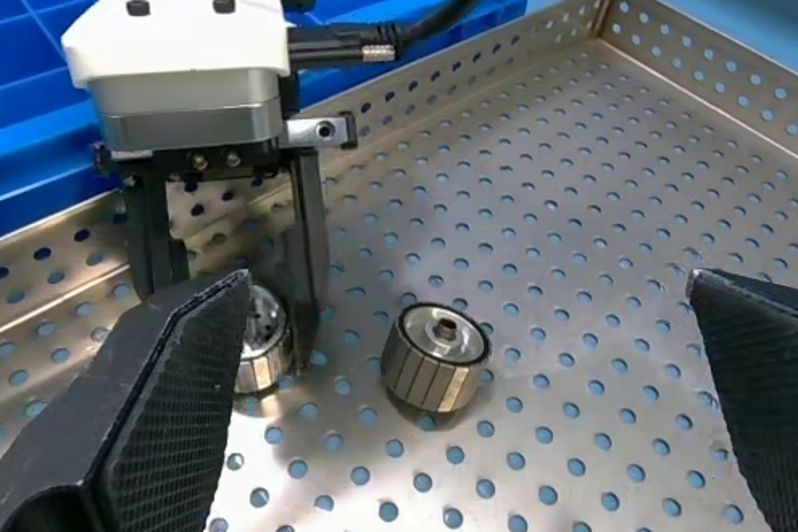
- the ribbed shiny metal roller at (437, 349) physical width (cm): 3.4
